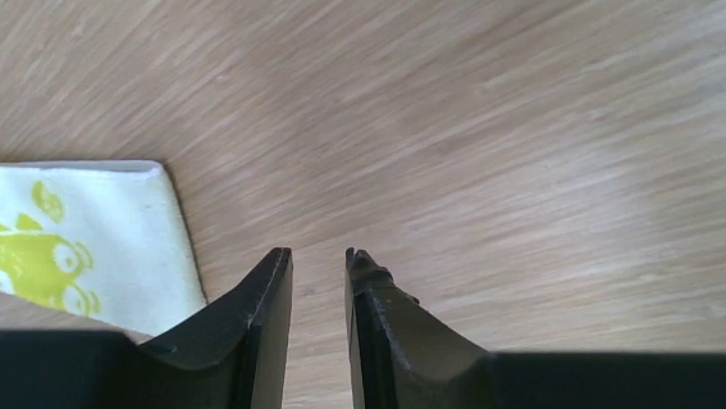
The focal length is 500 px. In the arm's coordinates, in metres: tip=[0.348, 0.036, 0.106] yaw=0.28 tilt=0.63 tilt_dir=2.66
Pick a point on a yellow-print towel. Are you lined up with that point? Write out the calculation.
Yellow-print towel: pixel (74, 237)
Spot straight below the gripper: (417, 159)
Offset right in the image: about -0.235 m
Offset up in the image: about -0.099 m
Image right, in the arm's axes = (cos(yaw), sin(yaw)) = (cos(0.28), sin(0.28)) = (0.961, 0.276)
Image up, in the arm's axes = (-sin(yaw), cos(yaw)) = (-0.276, 0.961)
Move = offset right * image right + offset up * image up = -0.235 * (0.961, 0.276) + (-0.099) * (-0.276, 0.961) = (-0.199, -0.160) m
New position = tip + move = (0.348, 0.036) + (-0.199, -0.160) = (0.149, -0.124) m
Distance to move = sqrt((-0.199)^2 + (-0.160)^2) = 0.255 m
Lined up (within 0.02 m)? 0.255 >= 0.02, so no
